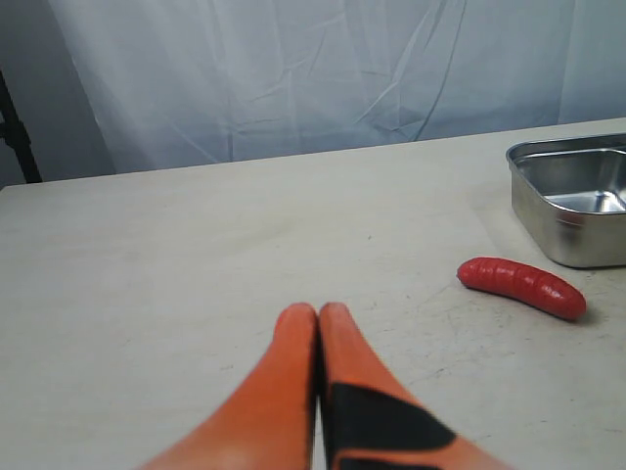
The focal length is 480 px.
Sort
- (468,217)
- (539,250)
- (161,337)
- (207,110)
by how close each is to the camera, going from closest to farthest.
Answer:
1. (161,337)
2. (539,250)
3. (468,217)
4. (207,110)

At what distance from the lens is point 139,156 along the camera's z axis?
2.600ft

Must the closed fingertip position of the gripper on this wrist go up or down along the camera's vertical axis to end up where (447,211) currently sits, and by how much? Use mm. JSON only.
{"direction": "up", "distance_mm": 34}

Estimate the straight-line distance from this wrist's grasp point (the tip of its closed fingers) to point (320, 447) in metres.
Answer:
0.20

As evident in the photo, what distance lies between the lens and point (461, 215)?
527mm

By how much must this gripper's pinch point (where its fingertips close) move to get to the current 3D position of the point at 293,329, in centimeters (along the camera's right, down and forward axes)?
(-0.5, -0.8, -1.9)

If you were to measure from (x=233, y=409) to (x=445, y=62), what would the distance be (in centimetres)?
73.1

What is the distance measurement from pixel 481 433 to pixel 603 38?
2.147 feet

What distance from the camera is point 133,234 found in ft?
1.83

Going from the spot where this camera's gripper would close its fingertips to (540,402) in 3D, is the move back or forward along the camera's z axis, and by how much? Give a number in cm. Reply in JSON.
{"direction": "forward", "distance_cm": 20.2}

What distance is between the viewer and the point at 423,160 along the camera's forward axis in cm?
65.8

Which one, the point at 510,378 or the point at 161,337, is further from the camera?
the point at 161,337

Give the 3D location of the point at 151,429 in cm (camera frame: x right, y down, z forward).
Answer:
(-11.0, 14.8, 33.4)

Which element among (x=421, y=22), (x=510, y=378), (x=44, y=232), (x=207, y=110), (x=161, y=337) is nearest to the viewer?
(x=510, y=378)

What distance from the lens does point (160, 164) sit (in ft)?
2.63

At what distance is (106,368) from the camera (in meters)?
0.39

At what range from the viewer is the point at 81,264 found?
515 mm

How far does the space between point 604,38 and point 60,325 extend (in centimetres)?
79.9

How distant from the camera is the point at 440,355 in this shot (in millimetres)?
362

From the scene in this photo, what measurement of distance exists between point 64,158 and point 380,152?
51.0cm

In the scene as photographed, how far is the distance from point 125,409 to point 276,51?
1.719 ft

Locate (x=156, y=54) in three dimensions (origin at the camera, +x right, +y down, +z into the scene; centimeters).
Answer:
(-22.5, -22.9, 70.2)

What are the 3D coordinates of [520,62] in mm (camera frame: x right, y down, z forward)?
(313, -226, 730)

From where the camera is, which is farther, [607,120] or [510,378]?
[607,120]

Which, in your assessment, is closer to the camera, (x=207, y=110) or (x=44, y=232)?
(x=44, y=232)

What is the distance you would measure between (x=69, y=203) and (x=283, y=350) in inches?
25.15

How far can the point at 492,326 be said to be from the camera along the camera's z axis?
1.256 feet
